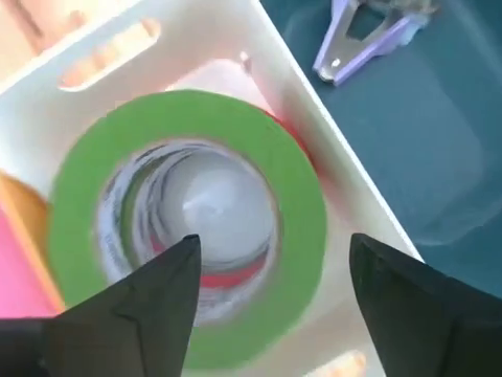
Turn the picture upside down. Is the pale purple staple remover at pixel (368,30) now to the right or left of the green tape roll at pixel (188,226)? Left.
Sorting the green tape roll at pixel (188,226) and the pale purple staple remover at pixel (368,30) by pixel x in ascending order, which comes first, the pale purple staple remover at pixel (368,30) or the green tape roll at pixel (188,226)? The green tape roll.
